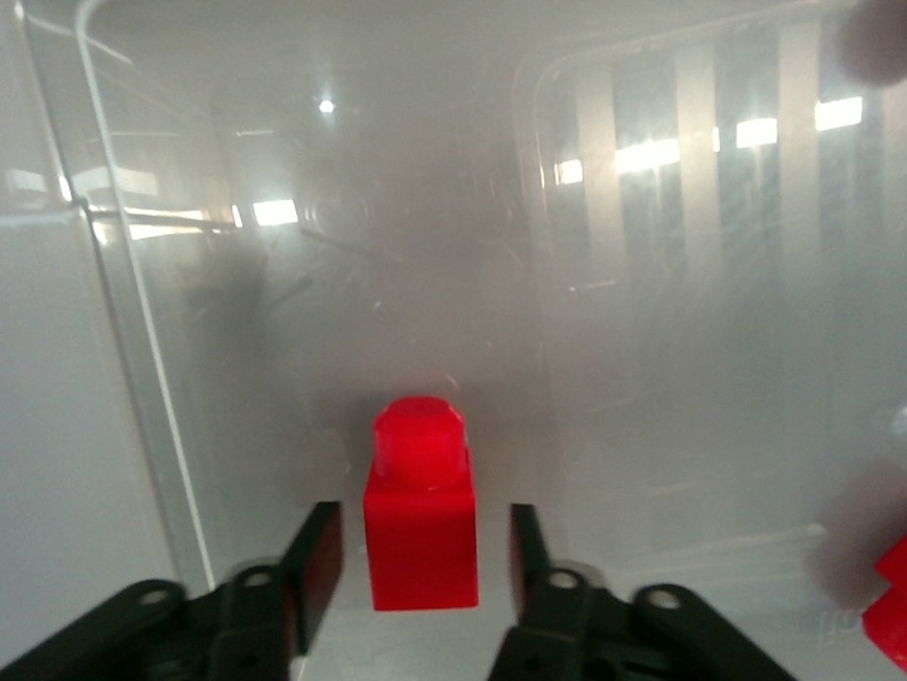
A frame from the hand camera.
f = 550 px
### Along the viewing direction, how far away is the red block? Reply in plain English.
It's roughly 14.9cm from the lens.

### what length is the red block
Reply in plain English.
About 6.1cm.

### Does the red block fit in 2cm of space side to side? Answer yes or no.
No

